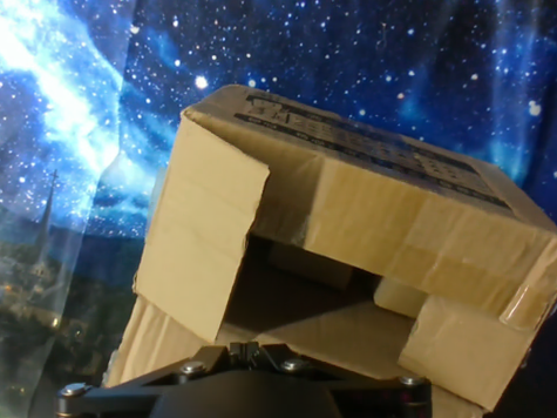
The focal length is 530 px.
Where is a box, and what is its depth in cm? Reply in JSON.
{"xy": [290, 176], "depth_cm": 26.2}
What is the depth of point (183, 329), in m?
0.289
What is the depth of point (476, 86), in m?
0.371
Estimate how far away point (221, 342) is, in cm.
29.0
